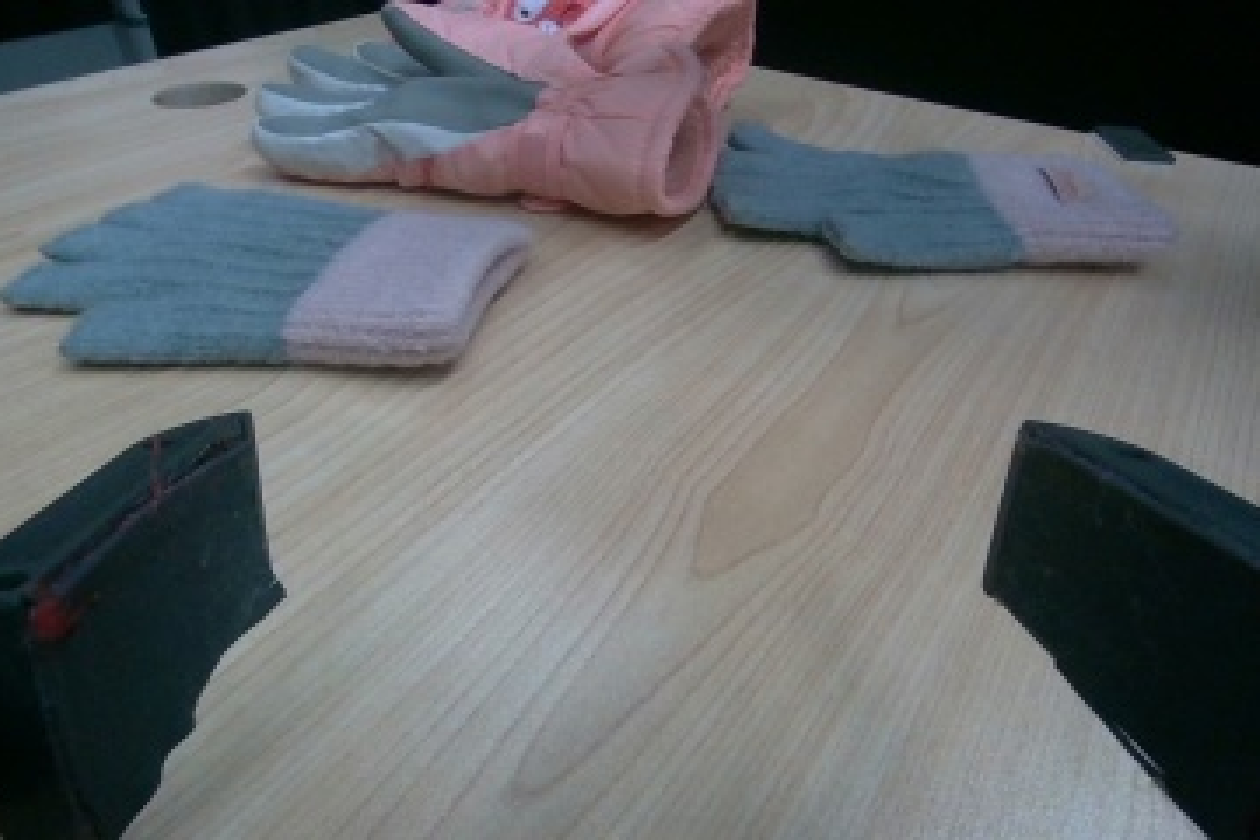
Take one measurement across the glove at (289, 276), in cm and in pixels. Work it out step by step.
True size ≈ 15.8 cm
Endpoints: (22, 273), (509, 279)
Size in the image = sqrt((509 - 22)^2 + (279 - 273)^2) = 487 px
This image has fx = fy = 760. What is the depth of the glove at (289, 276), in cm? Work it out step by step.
Depth = focal length * true size / size in the image = 760 * 15.8 / 487 = 24.7 cm
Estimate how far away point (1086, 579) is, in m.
0.076
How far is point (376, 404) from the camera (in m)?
0.206
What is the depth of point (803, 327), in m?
0.238
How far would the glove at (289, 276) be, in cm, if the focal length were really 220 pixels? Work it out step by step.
Depth = focal length * true size / size in the image = 220 * 15.8 / 487 = 7.1 cm
